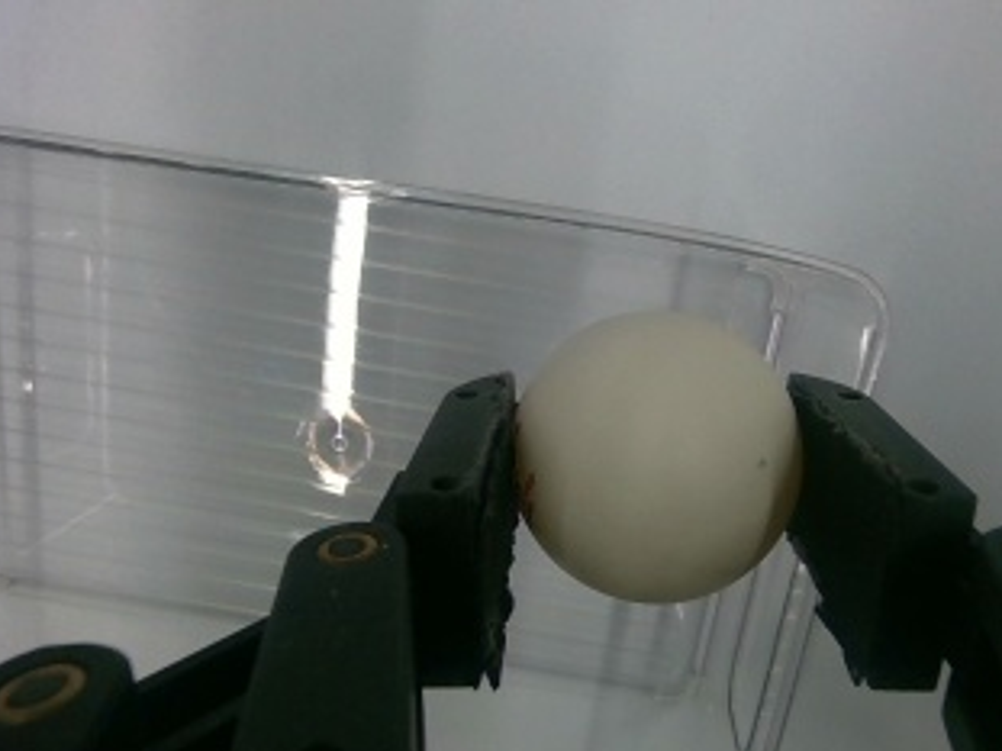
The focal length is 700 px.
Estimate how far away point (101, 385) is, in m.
0.23
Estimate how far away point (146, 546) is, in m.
0.25
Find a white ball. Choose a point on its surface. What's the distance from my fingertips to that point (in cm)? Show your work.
Where the fingertips would meet: at (649, 433), depth ≈ 11.4 cm
White ball: at (658, 423), depth ≈ 7.8 cm
Ahead = object depth - fingertip depth = 7.8 - 11.4 = -3.6 cm
Right of the fingertips ≈ -0.2 cm
Down from the fingertips ≈ -0.3 cm
Distance = sqrt(ahead^2 + right^2 + down^2) = sqrt((-3.6)^2 + (-0.2)^2 + (-0.3)^2) = 3.6 cm
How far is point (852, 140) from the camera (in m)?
0.20
